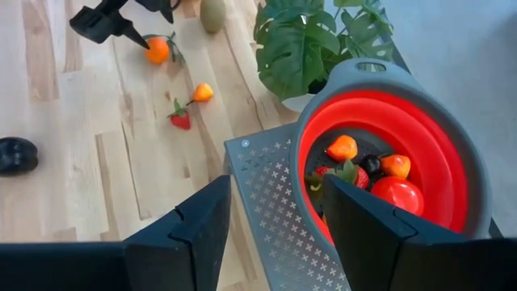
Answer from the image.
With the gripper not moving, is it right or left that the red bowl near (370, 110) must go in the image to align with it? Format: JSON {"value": "left"}
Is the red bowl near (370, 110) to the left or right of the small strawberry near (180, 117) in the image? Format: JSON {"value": "right"}
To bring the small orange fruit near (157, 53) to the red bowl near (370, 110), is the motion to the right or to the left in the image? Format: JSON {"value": "right"}
